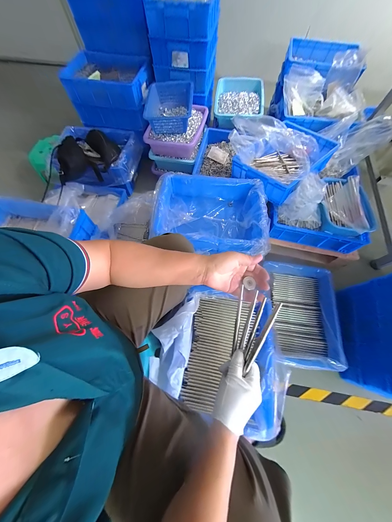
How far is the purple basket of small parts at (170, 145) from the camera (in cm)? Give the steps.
Opposite edges: (144, 133), (202, 133)
True size: about 33.1 cm
Apparent size = 202 - 144 = 58 px
Focal length: about 180 px
Distance from the camera = focal length * true size / apparent size = 180 * 33.1 / 58 = 102.7 cm
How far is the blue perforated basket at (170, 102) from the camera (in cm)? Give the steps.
Opposite edges: (168, 81), (168, 133)
True size: about 27.8 cm
Apparent size = 133 - 81 = 52 px
Distance from the camera = focal length * true size / apparent size = 180 * 27.8 / 52 = 96.2 cm
